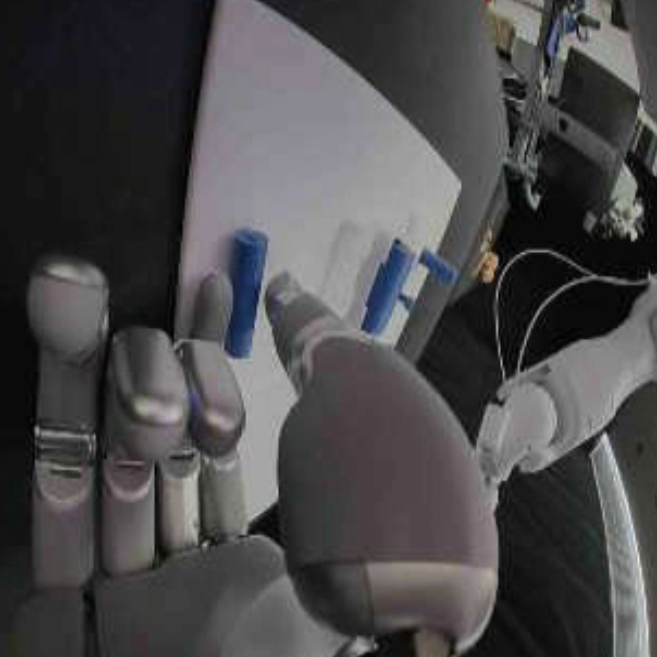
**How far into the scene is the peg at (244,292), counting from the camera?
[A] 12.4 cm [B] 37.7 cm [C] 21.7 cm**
[A] 12.4 cm

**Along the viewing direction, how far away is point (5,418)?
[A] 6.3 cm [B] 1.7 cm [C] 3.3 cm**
[A] 6.3 cm

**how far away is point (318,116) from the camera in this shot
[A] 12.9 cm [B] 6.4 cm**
[A] 12.9 cm

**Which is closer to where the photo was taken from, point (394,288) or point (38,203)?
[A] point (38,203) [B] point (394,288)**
[A] point (38,203)

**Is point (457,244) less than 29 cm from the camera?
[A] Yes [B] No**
[B] No

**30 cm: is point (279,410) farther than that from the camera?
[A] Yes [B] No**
[B] No

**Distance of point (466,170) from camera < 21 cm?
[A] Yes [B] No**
[B] No

